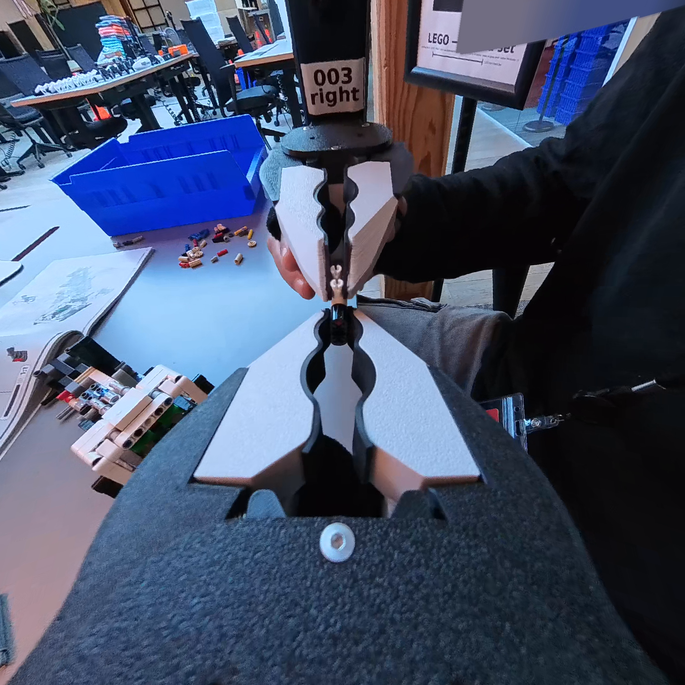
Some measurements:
[request] Tell me the distance from the viewpoint to the spot at pixel (x=43, y=272).
[reply] 18.0 in.
[request] The spot at pixel (x=465, y=204) is how far from the camera?
[reply] 11.5 in.
[request] What's the depth to the spot at pixel (x=470, y=117)?
[reply] 20.1 in.
